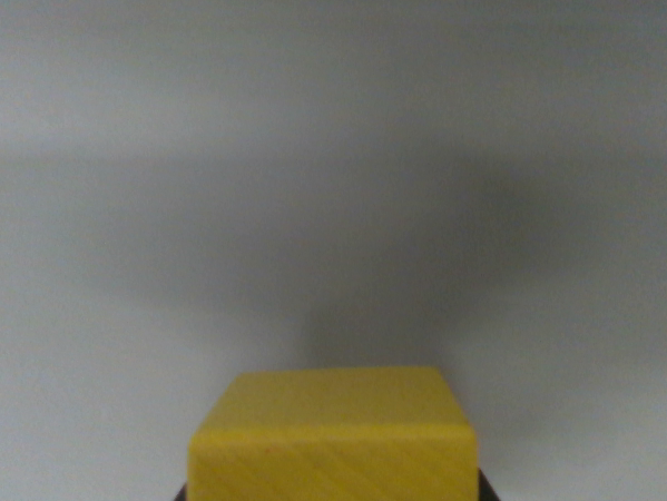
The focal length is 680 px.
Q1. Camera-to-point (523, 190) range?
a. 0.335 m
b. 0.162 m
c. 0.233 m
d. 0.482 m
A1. b

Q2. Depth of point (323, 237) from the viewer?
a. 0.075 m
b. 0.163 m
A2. b

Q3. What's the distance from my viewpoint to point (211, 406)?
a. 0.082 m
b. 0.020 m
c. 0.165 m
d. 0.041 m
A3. c

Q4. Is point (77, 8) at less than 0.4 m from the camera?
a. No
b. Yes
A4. b

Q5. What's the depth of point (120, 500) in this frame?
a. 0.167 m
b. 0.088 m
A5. a

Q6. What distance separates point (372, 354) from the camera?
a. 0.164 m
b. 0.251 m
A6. a

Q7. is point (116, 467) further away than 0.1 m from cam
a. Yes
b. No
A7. a

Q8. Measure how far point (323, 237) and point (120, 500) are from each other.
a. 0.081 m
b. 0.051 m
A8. a

